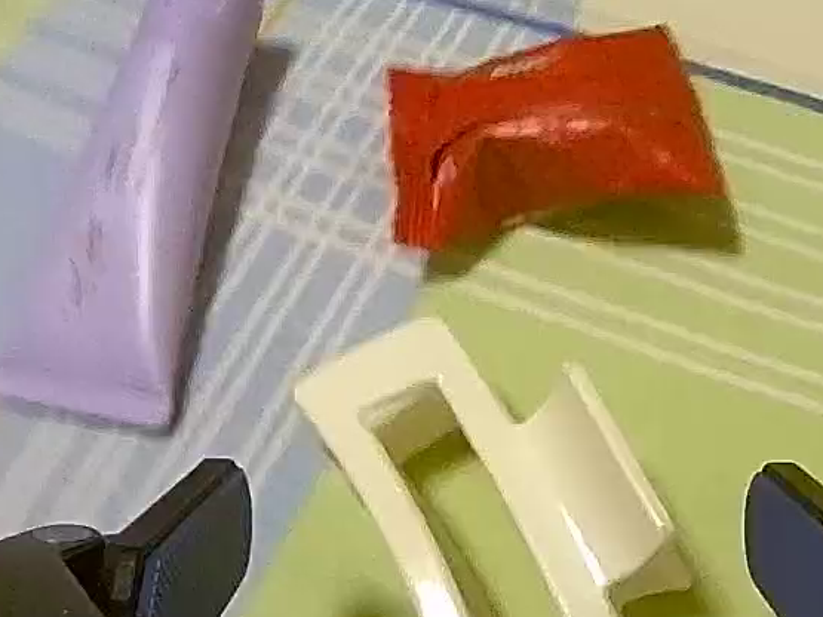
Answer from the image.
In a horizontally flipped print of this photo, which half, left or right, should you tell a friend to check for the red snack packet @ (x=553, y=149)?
Left
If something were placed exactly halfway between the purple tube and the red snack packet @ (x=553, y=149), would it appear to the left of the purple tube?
No
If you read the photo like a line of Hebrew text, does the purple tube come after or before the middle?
After
